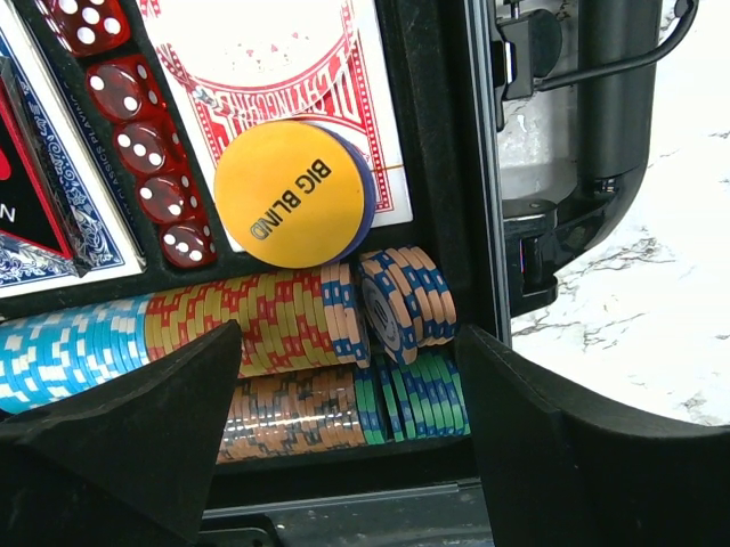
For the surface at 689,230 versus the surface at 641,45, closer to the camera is the surface at 641,45.
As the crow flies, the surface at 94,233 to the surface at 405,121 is 116 mm.
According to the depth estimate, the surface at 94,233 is 158 mm from the camera.
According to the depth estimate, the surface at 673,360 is 213 mm from the camera.
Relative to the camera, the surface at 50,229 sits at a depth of 150 mm.
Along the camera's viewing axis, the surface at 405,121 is 135 mm out.
